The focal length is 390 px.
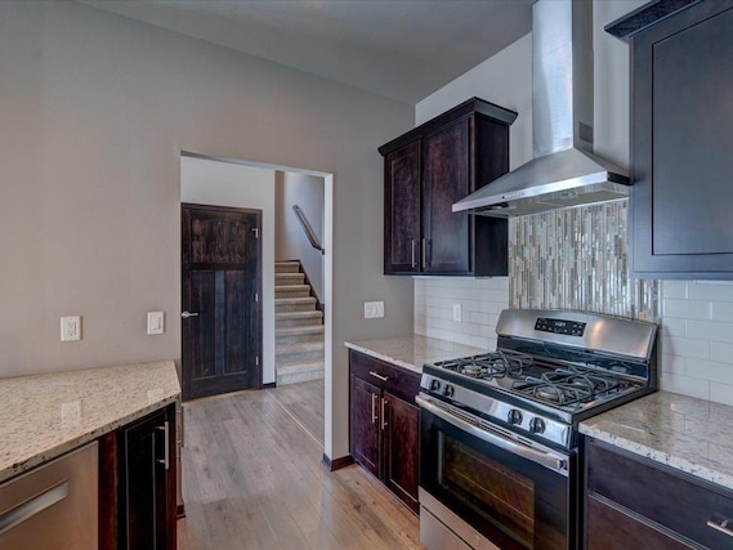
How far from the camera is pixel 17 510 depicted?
1.14 m

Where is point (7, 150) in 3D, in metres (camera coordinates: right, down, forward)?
(-1.69, -0.59, 1.90)

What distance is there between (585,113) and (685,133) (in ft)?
1.96

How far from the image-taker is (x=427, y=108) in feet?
10.2

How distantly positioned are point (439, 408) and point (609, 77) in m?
1.81

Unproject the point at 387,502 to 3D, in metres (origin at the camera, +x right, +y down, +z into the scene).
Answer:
(0.13, 1.42, 2.43)

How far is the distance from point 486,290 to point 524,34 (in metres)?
1.54

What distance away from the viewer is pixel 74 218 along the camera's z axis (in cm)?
204

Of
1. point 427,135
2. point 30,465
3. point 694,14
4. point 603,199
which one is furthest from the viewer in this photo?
point 427,135

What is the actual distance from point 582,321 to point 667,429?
719 mm

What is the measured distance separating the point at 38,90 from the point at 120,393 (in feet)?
5.02

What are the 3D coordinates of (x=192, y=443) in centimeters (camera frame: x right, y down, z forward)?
(-142, 138, 326)

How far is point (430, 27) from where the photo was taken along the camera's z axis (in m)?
2.20

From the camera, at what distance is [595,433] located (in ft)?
4.28

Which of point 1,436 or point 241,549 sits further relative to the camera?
point 241,549

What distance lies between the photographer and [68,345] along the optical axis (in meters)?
2.02

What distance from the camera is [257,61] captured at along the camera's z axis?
8.34 ft

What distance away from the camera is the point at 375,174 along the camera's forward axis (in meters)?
3.03

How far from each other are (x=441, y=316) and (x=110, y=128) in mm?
2356

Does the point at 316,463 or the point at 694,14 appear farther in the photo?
the point at 316,463

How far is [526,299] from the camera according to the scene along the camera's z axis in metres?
2.31

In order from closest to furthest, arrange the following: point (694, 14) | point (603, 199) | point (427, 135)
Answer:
point (694, 14) < point (603, 199) < point (427, 135)

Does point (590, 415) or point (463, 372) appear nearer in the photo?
point (590, 415)
